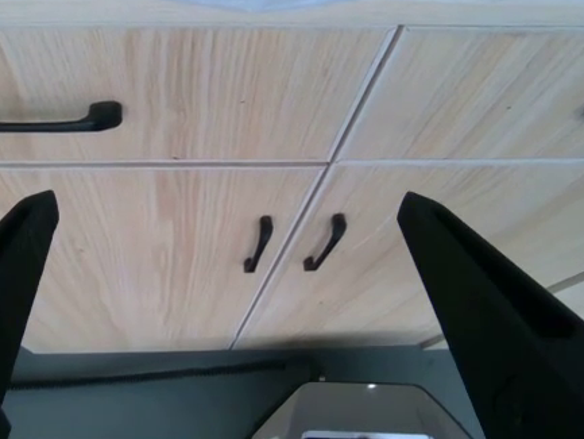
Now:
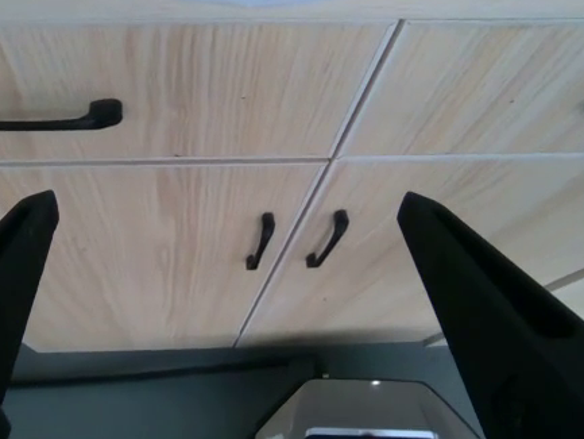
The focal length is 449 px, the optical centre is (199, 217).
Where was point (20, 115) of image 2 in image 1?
[20, 116]
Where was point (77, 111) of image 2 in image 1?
[77, 113]
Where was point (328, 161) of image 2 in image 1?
[326, 165]
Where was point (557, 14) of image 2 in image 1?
[555, 21]
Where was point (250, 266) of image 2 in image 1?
[247, 269]
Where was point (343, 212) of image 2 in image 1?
[341, 216]
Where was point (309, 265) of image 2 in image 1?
[306, 268]
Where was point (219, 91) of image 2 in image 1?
[218, 94]
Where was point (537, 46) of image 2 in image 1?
[535, 53]
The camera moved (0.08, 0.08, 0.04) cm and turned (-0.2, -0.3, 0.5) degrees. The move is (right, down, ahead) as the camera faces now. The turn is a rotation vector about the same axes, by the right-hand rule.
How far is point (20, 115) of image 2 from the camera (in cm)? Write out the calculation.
Match in image 1: (20, 116)
Lens distortion: small
Corrected for the turn = (20, 116) rotated by (0.2, 0.3, -0.5) degrees = (22, 116)
Parallax in x = 22 - 20 = 2 px, too small to triangulate
Depth by eye ≈ 29.8 cm
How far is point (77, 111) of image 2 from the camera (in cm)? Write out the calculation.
Match in image 1: (77, 113)
Lens distortion: small
Corrected for the turn = (77, 113) rotated by (0.2, 0.3, -0.5) degrees = (79, 113)
Parallax in x = 79 - 77 = 2 px, too small to triangulate
Depth by eye ≈ 29.6 cm
